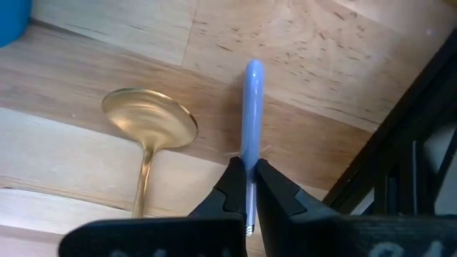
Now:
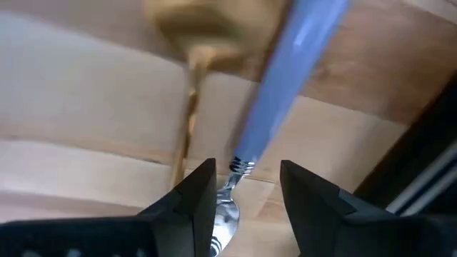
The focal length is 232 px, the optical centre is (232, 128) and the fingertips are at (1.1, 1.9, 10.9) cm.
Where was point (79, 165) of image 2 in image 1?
[59, 209]
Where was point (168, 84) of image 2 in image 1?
[127, 155]
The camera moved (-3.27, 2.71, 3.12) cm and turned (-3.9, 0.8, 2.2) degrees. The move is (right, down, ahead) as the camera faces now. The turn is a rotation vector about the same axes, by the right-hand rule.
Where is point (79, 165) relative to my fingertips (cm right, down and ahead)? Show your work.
In image 1: (59, 209)
Lens distortion: small
Corrected for the turn = (59, 209) rotated by (3.9, -0.8, -2.2) degrees = (61, 199)
Shift in y = 199 - 165 = 34 px
Pixels from centre = 199 - 128 = 71 px
Depth = (focal length * move down - pixels from centre * move ahead) / shift = (232 * 2.71 - 71 * 3.12) / 34 = (628.72 - 221.52) / 34 = 407.2 / 34 = 12.0 cm
Right of the camera = (x - centre x) * depth / focal length = (79 - 232) * 12.0 / 232 = -7.9 cm
Down from the camera = (y - centre y) * depth / focal length = (165 - 128) * 12.0 / 232 = 1.9 cm
From the fingertips = (right, down, depth) - fingertips = (-7.9, 1.9, 12.0) - (1.1, 1.9, 10.9) = (-9.0, 0.0, 1.1) cm
Between the fingers? no
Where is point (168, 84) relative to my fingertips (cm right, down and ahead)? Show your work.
In image 1: (127, 155)
Lens distortion: small
Corrected for the turn = (127, 155) rotated by (3.9, -0.8, -2.2) degrees = (125, 143)
Shift in y = 143 - 84 = 59 px
Pixels from centre = 143 - 128 = 15 px
Depth = (focal length * move down - pixels from centre * move ahead) / shift = (232 * 2.71 - 15 * 3.12) / 59 = (628.72 - 46.8) / 59 = 581.92 / 59 = 9.9 cm
Right of the camera = (x - centre x) * depth / focal length = (168 - 232) * 9.9 / 232 = -2.7 cm
Down from the camera = (y - centre y) * depth / focal length = (84 - 128) * 9.9 / 232 = -1.9 cm
From the fingertips = (right, down, depth) - fingertips = (-2.7, -1.9, 9.9) - (1.1, 1.9, 10.9) = (-3.8, -3.8, -1.0) cm
Between the fingers? no
